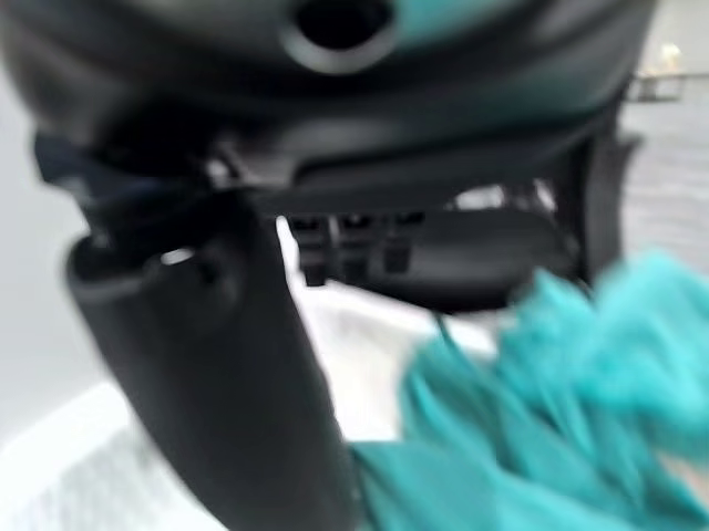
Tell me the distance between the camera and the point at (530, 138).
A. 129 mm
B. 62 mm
B
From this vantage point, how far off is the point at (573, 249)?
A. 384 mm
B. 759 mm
A
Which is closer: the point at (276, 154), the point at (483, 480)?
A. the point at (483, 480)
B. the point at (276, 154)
B
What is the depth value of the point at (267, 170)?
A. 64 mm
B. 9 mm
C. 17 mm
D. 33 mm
A
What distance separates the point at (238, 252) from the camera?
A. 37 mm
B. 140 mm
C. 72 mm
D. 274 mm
C
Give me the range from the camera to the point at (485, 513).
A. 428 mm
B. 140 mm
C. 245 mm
B
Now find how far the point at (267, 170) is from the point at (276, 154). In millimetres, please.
4 mm.
